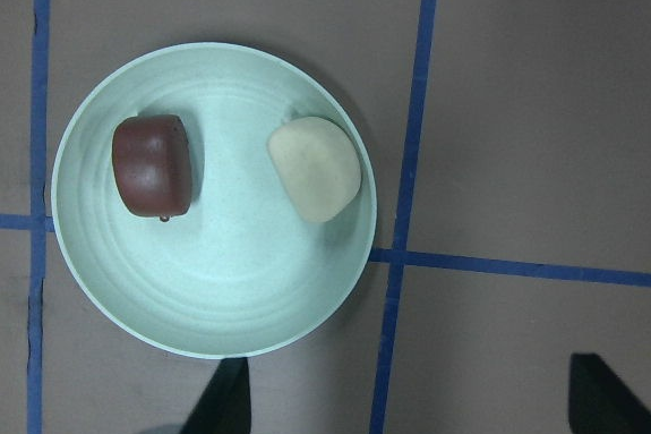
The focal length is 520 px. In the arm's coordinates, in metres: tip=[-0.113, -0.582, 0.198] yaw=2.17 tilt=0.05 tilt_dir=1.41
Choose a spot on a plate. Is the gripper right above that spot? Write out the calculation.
Plate: pixel (234, 279)
Where the gripper would land: (374, 231)
Offset right in the picture ≈ -0.094 m
Offset up in the picture ≈ -0.037 m
Picture right, in the arm's axes = (cos(yaw), sin(yaw)) = (cos(2.17), sin(2.17)) = (-0.564, 0.826)
Picture up, in the arm's axes = (-sin(yaw), cos(yaw)) = (-0.826, -0.564)
Move = offset right × picture right + offset up × picture up = -0.094 × (-0.564, 0.826) + (-0.037) × (-0.826, -0.564) = (0.084, -0.057) m
Target = tip + move = (-0.113, -0.582) + (0.084, -0.057) = (-0.029, -0.639) m
Distance to move = √(0.084² + (-0.057)²) = 0.102 m
Lined up (within 0.02 m)? 0.102 ≥ 0.02, so no
